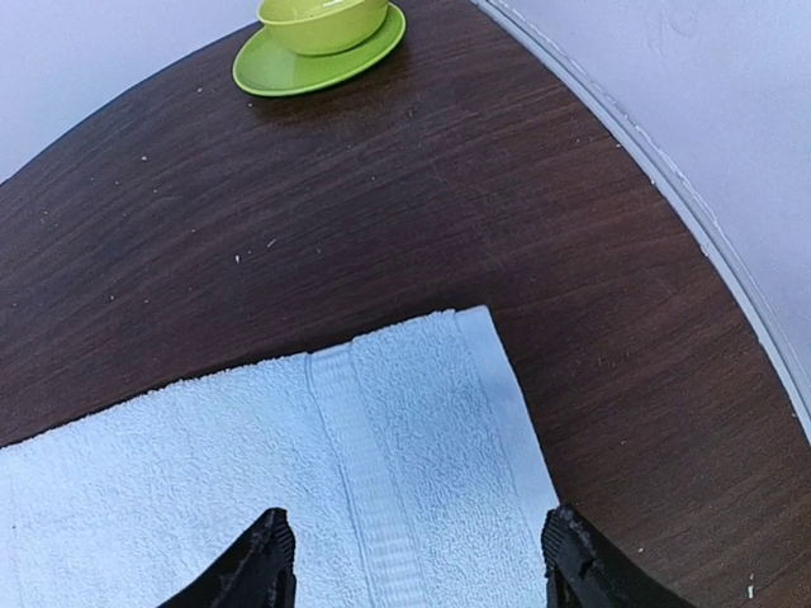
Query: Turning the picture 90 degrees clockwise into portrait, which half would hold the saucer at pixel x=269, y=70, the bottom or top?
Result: top
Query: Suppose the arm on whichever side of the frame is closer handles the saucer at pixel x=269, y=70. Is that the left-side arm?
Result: yes
